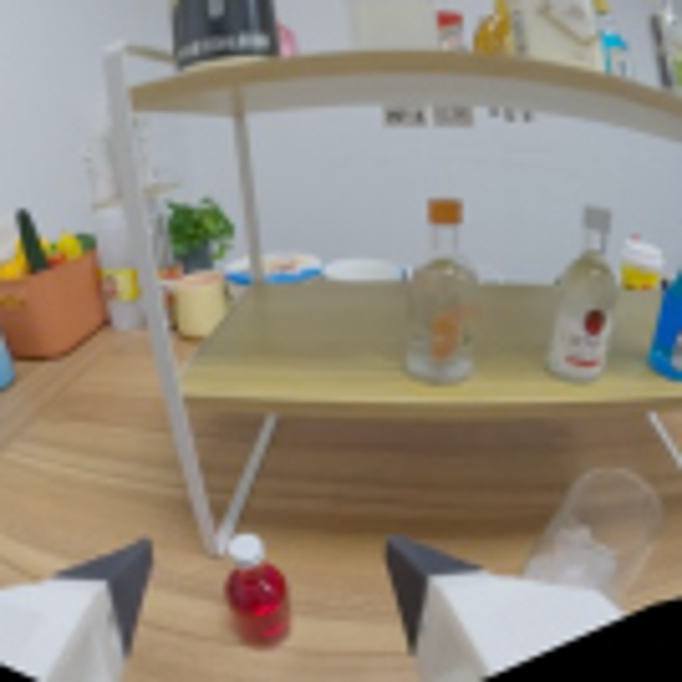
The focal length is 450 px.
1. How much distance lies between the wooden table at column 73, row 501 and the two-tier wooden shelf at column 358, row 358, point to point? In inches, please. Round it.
about 12 in
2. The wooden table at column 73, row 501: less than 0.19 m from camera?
no
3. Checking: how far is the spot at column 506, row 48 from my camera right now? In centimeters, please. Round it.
about 25 cm
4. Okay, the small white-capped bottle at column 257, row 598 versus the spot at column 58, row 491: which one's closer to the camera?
the small white-capped bottle at column 257, row 598
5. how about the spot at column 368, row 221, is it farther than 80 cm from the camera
yes
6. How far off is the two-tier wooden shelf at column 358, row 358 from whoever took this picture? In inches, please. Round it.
about 11 in
